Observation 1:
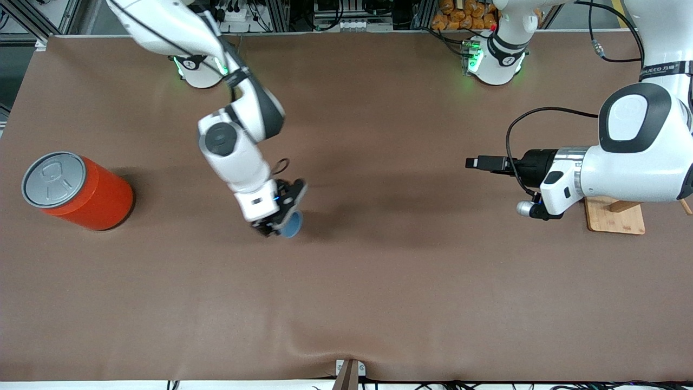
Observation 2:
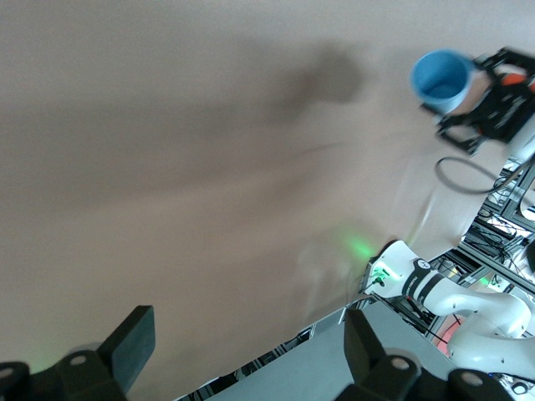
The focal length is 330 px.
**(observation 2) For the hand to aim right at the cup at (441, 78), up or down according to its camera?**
Up.

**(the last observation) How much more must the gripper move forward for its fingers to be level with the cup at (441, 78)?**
30.6 centimeters.

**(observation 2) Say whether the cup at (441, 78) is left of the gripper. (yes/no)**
No.

